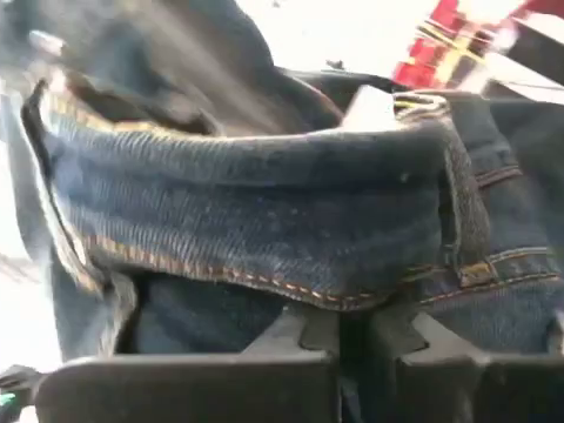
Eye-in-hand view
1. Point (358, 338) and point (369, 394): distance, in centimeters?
1.1
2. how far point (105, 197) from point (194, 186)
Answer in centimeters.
2.8
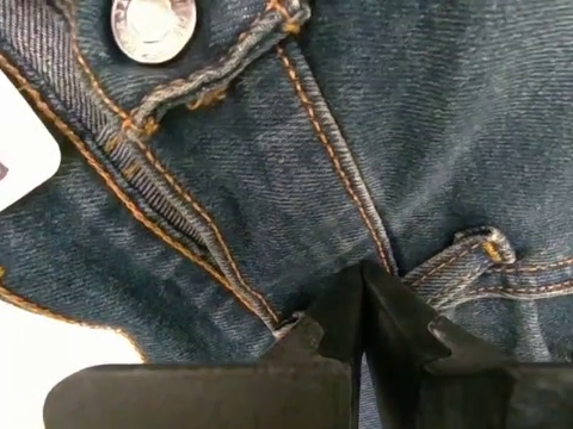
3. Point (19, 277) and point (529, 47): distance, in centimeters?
12.3
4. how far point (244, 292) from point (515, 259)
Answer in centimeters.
7.1
